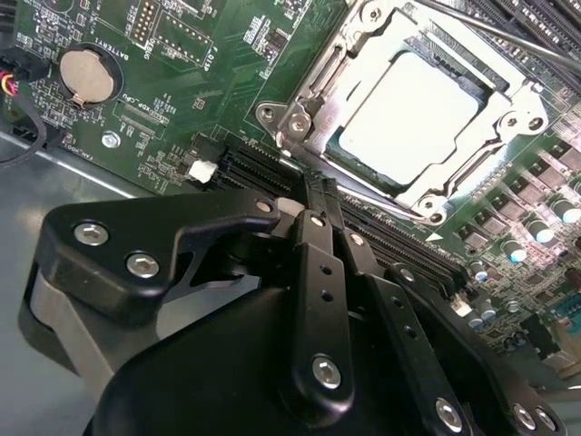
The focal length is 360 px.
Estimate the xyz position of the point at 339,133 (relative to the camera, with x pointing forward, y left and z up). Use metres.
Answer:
(0.146, -0.020, 0.034)

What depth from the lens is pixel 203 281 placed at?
0.10 meters

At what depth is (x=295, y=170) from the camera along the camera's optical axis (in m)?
0.16

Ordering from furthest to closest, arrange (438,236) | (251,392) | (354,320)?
(438,236), (354,320), (251,392)

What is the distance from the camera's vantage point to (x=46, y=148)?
0.15 m

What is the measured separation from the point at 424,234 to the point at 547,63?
0.282 ft

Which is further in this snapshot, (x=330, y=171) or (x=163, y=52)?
(x=330, y=171)

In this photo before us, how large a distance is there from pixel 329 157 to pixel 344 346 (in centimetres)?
9.8

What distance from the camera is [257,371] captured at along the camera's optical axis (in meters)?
0.07

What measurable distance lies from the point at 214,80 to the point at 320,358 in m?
0.11

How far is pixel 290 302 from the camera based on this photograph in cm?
8.1

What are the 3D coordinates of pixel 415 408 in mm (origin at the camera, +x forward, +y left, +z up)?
(64, -23, -34)

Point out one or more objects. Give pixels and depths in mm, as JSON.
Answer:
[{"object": "coin battery", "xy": [87, 74], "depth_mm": 135}, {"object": "green circuit board", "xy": [182, 54], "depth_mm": 135}, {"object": "thin metal lever rod", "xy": [510, 38], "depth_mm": 127}, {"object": "cpu cover", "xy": [314, 96], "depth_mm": 137}]

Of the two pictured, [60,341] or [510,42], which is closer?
[60,341]

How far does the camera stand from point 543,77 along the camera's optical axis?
13.5 cm

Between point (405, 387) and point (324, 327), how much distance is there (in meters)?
0.02

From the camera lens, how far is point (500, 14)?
122 mm

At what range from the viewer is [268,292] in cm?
8.6
